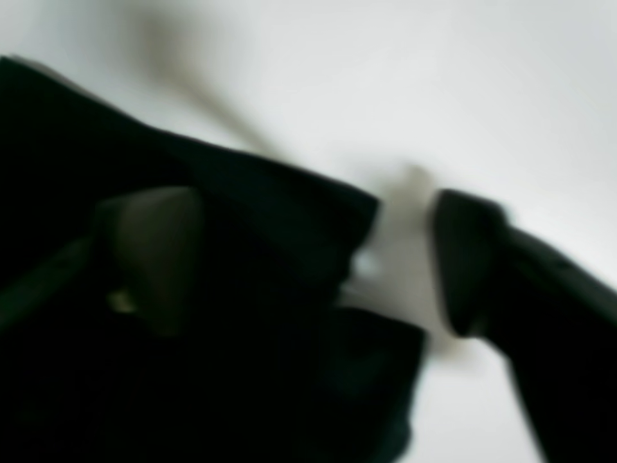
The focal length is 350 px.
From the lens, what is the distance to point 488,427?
0.118 m

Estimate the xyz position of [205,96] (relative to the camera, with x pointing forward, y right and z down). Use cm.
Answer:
(12.2, -3.5, -4.7)

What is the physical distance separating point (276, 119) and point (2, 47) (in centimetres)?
11.8

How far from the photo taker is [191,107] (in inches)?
4.89

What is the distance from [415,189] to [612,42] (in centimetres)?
6.3

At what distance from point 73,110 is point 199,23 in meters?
0.053

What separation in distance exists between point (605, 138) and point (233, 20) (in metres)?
0.117

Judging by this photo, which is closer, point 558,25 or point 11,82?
point 558,25

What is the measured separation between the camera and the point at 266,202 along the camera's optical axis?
110 millimetres

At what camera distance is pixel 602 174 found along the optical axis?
0.098 m

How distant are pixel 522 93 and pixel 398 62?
1.43 inches

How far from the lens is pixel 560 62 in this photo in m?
0.096

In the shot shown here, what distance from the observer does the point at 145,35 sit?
0.405ft

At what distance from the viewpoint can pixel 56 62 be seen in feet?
0.440

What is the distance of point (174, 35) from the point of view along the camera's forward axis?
0.397 ft

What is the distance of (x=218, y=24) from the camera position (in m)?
0.117

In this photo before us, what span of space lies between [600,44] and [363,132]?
0.067 meters

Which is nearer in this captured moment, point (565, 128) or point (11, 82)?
point (565, 128)

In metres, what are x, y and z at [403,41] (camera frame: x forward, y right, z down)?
(0.104, 0.028, -0.057)

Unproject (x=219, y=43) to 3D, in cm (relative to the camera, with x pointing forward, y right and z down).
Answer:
(11.8, -3.0, -6.3)
